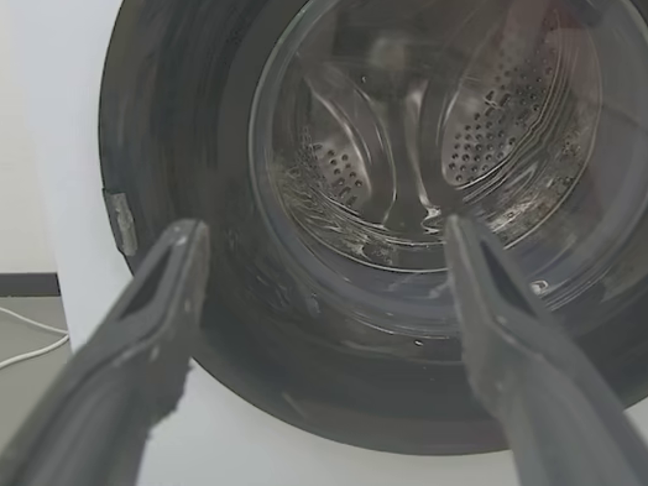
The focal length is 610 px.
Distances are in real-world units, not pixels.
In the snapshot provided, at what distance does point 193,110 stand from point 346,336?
21.3cm

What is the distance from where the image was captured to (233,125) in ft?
1.409

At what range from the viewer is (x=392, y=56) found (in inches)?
17.51

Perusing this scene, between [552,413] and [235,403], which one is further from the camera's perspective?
[235,403]

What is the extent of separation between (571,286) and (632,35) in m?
0.199

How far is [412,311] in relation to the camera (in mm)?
519

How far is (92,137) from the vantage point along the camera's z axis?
428 mm

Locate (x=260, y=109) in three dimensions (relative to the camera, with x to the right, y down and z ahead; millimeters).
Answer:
(-46, -97, 438)

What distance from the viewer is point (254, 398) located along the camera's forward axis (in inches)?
19.42

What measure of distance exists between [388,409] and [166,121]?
283mm

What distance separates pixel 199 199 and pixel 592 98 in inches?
12.08

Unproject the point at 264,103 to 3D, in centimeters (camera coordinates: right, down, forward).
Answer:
(-4.3, -10.1, 43.7)

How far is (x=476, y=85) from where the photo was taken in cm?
46.3

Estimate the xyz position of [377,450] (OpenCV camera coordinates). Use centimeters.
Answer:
(4.9, 18.9, 56.8)

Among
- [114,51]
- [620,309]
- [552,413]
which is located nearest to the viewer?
[552,413]

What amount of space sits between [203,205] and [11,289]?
35.96 inches

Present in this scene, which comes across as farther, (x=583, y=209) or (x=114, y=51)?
(x=583, y=209)

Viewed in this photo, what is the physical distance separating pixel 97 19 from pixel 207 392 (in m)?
0.311

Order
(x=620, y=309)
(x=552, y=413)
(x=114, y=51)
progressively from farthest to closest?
(x=620, y=309)
(x=114, y=51)
(x=552, y=413)

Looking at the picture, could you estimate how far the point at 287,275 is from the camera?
0.489m

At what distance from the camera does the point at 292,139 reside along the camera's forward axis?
1.533ft

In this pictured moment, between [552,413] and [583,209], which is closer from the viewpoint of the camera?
[552,413]

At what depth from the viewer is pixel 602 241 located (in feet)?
1.593
